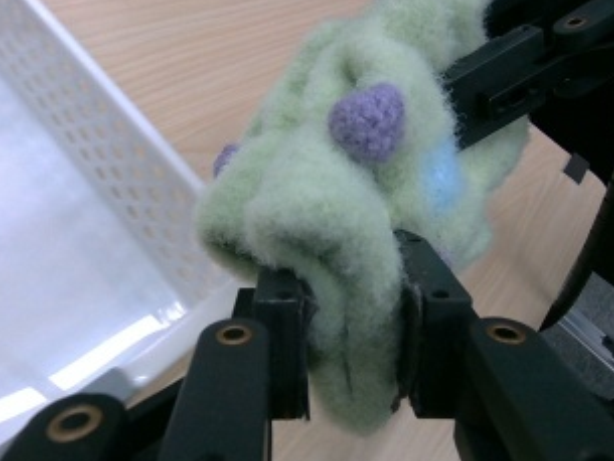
<question>Depth comparison between point <280, 15> and the green fleece at <355, 284>: which is farther? Answer in a sentence.</question>
<answer>I'd go with point <280, 15>.</answer>
<question>I want to know how far point <309, 262> is from the camera. Use centimetres. Answer in a sentence.</question>
<answer>It's about 8.0 cm away.</answer>
<question>Estimate the distance that separates point <309, 262> and the green fleece at <355, 284>. Use centimetres. Tell me briefly.</question>
<answer>About 0.9 cm apart.</answer>
